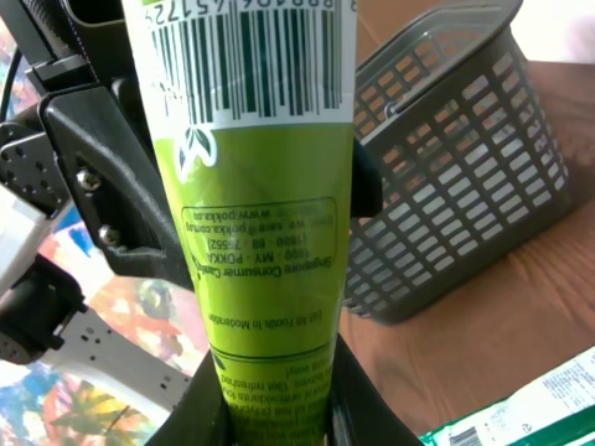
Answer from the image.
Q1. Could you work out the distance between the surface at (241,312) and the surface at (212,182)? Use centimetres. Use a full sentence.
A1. In the real scene, the surface at (241,312) and the surface at (212,182) are separated by 2.2 centimetres, point to point.

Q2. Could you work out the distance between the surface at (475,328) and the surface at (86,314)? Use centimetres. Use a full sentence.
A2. In the real scene, the surface at (475,328) and the surface at (86,314) are separated by 46.9 centimetres, point to point.

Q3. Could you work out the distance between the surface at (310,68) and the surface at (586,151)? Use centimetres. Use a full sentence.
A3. In the real scene, the surface at (310,68) and the surface at (586,151) are separated by 68.5 centimetres, point to point.

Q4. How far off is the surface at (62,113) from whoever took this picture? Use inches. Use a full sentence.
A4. The distance from the camera to the surface at (62,113) is 4.6 inches.

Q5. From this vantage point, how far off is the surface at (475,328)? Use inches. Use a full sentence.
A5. Relative to the camera, the surface at (475,328) sits at a depth of 20.4 inches.

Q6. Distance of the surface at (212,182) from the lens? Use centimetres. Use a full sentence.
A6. The z-distance from the camera to the surface at (212,182) is 6.1 centimetres.

